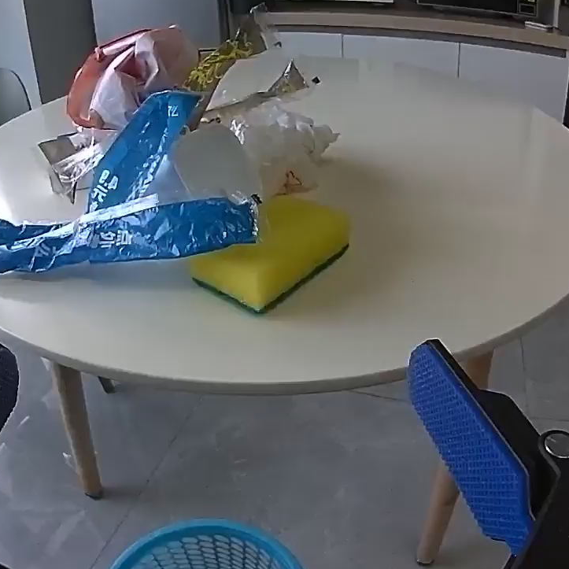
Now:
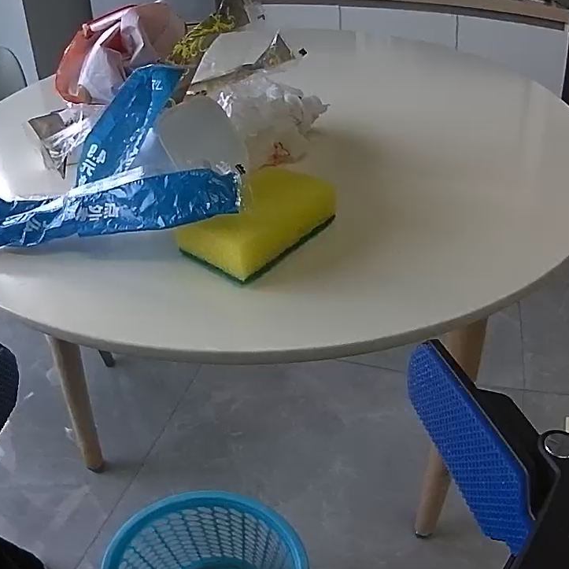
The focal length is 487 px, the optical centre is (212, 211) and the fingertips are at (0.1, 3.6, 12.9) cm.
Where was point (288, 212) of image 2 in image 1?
[303, 241]
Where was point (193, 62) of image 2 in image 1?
[209, 89]
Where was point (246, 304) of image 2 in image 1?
[261, 334]
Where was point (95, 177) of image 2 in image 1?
[107, 203]
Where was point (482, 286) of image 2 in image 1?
[493, 313]
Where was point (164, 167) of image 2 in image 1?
[180, 195]
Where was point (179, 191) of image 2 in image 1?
[194, 220]
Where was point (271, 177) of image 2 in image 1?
[284, 206]
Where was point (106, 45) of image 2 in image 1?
[120, 69]
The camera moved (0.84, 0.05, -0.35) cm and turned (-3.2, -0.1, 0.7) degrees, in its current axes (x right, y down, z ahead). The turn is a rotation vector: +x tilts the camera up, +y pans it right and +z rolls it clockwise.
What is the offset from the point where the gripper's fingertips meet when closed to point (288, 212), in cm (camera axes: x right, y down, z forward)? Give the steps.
Same point in image 1: (303, 241)
Lens distortion: small
With the camera's turn undone = (303, 241) rotated by (3.2, 0.1, -0.7) degrees = (304, 213)
Shift in x = 304 - 288 = 16 px
Pixels from centre = 304 - 212 = 92 px
Depth = (focal length * move right - pixels from centre * move ahead) / shift = (487 * 0.84 - 92 * (-0.35)) / 16 = (409.08 - (-32.2)) / 16 = 441.28 / 16 = 27.6 cm
Right of the camera = (x - centre x) * depth / focal length = (288 - 212) * 27.6 / 487 = 4.3 cm
Down from the camera = (y - centre y) * depth / focal length = (212 - 211) * 27.6 / 487 = 0.1 cm
Offset = (right, down, depth) - fingertips = (4.3, 0.1, 27.6) - (0.1, 3.6, 12.9) = (4.2, -3.5, 14.7) cm
Is that point where the fingertips would close? no
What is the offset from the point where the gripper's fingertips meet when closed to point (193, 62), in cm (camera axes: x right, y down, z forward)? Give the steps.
Same point in image 1: (209, 89)
Lens distortion: small
With the camera's turn undone = (209, 89) rotated by (3.2, 0.1, -0.7) degrees = (208, 60)
Shift in x = 208 - 193 = 15 px
Pixels from centre = 208 - 212 = -4 px
Depth = (focal length * move right - pixels from centre * move ahead) / shift = (487 * 0.84 - (-4) * (-0.35)) / 15 = (409.08 - 1.4) / 15 = 407.68 / 15 = 27.2 cm
Right of the camera: about -1.1 cm
Down from the camera: about -8.6 cm
Offset = (right, down, depth) - fingertips = (-1.1, -8.6, 27.2) - (0.1, 3.6, 12.9) = (-1.2, -12.2, 14.3) cm
Is that point where the fingertips would close? no
